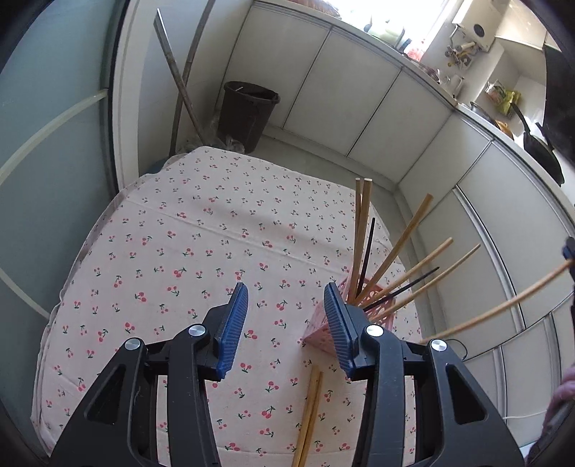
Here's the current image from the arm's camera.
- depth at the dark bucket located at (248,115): 31.7 in.
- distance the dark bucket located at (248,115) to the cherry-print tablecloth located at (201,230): 26.5 in.
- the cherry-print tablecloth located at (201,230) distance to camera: 13.2 in.
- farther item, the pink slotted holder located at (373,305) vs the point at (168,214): The point at (168,214).
